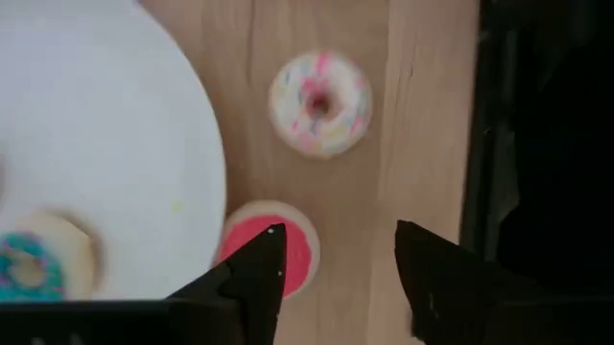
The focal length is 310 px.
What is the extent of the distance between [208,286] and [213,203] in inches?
3.89

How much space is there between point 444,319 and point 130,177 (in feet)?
0.50

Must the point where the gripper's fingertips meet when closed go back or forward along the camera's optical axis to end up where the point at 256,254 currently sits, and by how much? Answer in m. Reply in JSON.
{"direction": "back", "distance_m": 0.031}

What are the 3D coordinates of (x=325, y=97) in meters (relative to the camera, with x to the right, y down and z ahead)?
(0.008, -0.039, 0.155)

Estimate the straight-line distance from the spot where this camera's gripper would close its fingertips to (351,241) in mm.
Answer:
72

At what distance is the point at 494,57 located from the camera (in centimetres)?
16.6

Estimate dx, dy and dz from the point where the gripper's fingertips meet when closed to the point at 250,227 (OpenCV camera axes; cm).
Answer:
(-3.8, 0.6, 4.0)

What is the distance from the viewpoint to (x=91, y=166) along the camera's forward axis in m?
0.16

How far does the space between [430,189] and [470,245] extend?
0.04 m

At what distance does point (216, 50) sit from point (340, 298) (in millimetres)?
157

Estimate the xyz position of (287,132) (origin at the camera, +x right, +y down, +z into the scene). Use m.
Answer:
(-0.011, -0.021, 0.151)

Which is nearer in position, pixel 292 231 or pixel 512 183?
pixel 292 231

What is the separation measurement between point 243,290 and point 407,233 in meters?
0.05

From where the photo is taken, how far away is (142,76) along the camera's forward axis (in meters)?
0.15

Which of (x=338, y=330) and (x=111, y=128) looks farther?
(x=338, y=330)

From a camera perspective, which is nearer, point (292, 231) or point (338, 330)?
point (292, 231)

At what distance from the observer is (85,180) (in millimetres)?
159

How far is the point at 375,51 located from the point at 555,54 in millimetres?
97

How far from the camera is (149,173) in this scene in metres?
0.16

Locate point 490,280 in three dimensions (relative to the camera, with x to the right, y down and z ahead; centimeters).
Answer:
(3.7, 2.1, 6.3)

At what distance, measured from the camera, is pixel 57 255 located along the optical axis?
0.15m

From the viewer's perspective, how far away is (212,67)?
0.17 m

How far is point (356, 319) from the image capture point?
181 mm

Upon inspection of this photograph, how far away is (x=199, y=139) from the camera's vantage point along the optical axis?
0.509 feet

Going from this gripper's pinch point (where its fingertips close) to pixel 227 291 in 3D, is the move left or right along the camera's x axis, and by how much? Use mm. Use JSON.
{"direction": "left", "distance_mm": 26}
